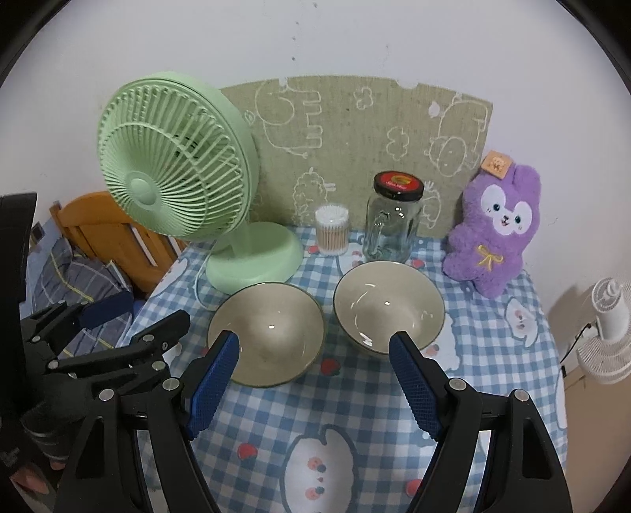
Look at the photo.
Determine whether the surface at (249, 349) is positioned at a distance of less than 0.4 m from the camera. yes
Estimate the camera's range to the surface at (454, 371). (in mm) 253 mm
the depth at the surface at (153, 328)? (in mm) 121 mm
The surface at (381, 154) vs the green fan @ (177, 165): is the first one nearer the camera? no
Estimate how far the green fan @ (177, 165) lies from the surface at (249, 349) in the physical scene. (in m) 0.211 m
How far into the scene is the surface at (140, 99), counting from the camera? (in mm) 128 mm
